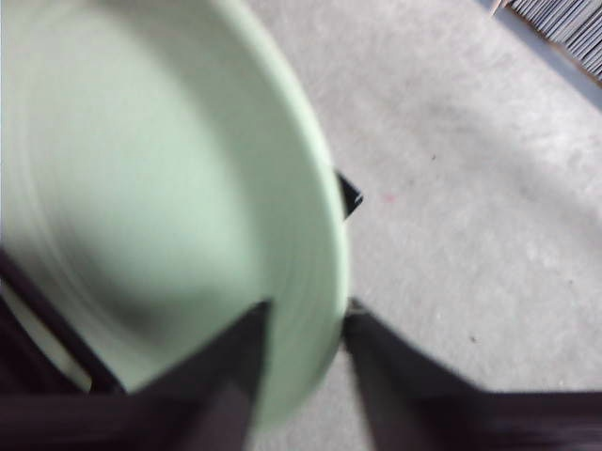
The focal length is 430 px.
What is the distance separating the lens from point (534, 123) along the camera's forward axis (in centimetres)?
55.1

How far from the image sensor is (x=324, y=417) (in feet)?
0.858

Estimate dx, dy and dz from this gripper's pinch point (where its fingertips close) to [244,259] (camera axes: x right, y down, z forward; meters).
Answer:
(-0.024, -0.017, 0.031)

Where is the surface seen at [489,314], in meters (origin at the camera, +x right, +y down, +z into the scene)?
(0.151, 0.073, 0.357)

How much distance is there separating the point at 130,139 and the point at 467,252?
31.4 centimetres

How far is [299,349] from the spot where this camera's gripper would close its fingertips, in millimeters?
20

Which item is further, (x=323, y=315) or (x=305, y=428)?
(x=305, y=428)

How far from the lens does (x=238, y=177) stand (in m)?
0.148

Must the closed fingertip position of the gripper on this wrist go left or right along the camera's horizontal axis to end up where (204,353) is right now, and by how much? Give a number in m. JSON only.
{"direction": "left", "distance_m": 0.024}

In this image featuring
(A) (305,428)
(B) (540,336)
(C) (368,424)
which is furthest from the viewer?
(B) (540,336)

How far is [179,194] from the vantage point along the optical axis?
15.4 centimetres

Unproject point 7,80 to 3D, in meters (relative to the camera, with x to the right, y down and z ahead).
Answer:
(-0.107, -0.052, 0.153)

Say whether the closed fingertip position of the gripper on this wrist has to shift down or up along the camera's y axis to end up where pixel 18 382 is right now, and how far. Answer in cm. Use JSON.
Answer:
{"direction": "down", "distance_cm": 2.7}

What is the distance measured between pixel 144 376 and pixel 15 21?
138 millimetres

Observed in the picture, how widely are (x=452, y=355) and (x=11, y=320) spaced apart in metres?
0.278

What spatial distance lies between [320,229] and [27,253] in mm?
124

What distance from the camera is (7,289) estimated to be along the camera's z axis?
0.558ft

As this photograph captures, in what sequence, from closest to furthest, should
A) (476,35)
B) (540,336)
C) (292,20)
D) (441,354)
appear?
(441,354) → (540,336) → (292,20) → (476,35)

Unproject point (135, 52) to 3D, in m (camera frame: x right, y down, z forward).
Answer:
(-0.057, -0.058, 0.142)

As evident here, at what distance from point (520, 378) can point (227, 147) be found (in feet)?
1.011

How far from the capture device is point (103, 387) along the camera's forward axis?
16.2 cm

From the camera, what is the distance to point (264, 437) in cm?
24.3

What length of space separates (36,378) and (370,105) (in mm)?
368

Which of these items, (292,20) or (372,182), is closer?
(372,182)

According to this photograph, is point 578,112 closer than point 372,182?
No

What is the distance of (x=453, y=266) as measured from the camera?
368 mm

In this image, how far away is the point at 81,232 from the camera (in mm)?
168
